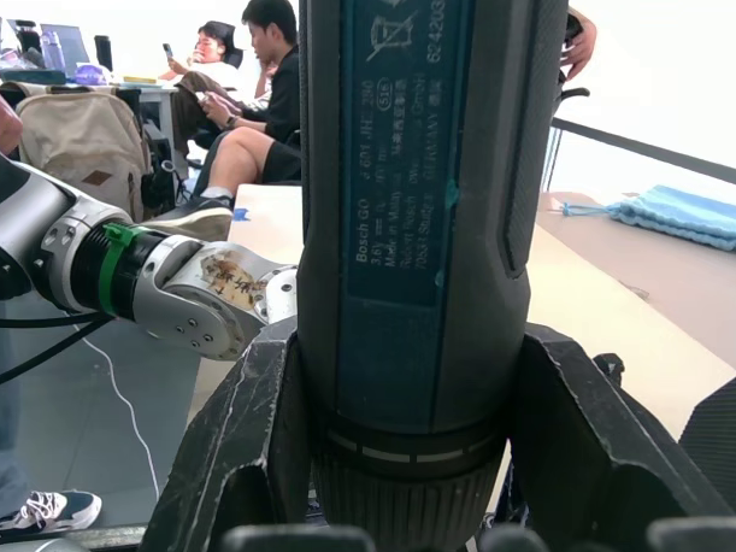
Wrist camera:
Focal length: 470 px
which farther the point at (487, 270) vs the point at (710, 235): the point at (710, 235)
the point at (440, 432) to the point at (710, 235) straight line: 68 cm
depth at the point at (388, 447): 8 cm
distance camera to the point at (484, 211): 6 cm
the point at (458, 450) depth from viewpoint: 8 cm
the point at (487, 270) distance from the point at (458, 450): 3 cm
viewer distance to the point at (440, 432): 7 cm
